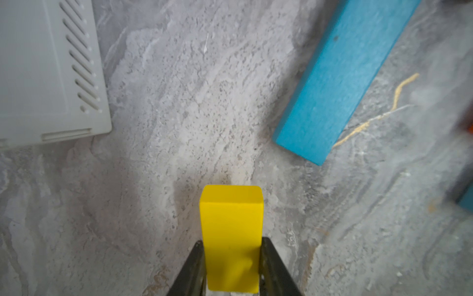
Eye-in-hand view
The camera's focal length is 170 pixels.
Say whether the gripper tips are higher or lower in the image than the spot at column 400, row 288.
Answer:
higher
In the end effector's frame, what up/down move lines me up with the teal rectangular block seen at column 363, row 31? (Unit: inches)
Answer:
up by 3.9 inches
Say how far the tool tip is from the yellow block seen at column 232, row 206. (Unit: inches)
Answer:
1.3 inches
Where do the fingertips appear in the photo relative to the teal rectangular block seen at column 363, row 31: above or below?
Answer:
below
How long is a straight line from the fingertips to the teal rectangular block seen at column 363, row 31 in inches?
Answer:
4.8 inches
